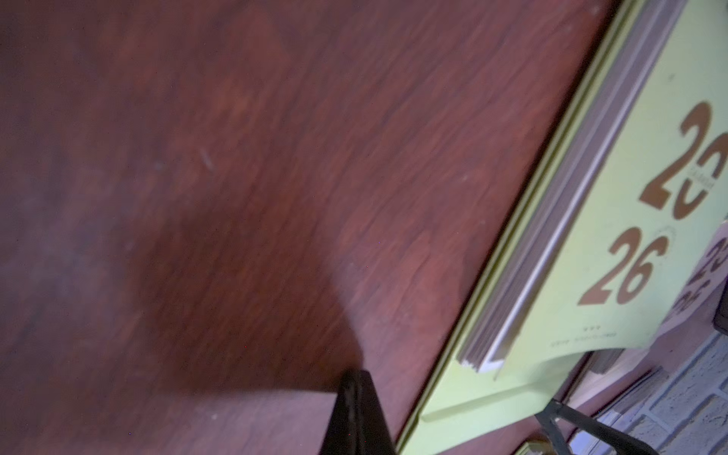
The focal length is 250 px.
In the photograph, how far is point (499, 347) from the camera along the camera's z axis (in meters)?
0.101

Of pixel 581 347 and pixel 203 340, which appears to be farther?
pixel 581 347

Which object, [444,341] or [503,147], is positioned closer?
[503,147]

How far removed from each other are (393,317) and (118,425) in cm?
8.0

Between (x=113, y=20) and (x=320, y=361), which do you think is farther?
(x=320, y=361)

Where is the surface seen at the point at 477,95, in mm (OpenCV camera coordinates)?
(31, -33, 67)

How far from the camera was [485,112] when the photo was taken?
0.231 ft

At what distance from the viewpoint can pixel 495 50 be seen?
0.064m

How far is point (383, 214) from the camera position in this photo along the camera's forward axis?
70mm

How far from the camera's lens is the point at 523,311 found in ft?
0.321

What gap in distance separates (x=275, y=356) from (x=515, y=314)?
8.6cm

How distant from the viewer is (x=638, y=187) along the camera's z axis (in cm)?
9.3

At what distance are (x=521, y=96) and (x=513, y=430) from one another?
254 mm

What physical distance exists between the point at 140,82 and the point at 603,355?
299 mm

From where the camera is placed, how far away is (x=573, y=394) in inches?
8.96

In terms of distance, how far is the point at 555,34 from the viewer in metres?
0.069

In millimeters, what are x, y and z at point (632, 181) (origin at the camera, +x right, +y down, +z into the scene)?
(96, -16, 90)

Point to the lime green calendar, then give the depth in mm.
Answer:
(571, 315), 112 mm
